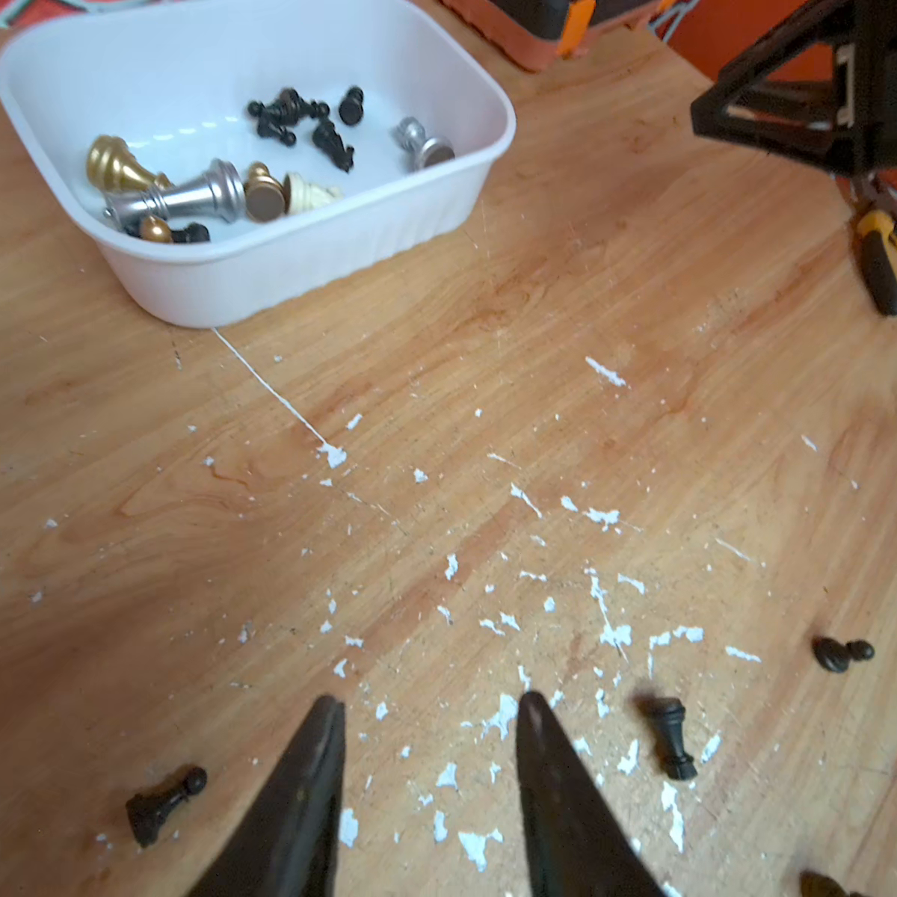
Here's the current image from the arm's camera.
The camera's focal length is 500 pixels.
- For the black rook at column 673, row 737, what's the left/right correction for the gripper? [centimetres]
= 10.5 right
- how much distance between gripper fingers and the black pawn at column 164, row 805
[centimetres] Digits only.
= 13.6
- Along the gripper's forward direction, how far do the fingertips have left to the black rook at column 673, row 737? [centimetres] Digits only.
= 7.4
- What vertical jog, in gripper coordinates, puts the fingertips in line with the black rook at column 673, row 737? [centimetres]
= 11.7 down
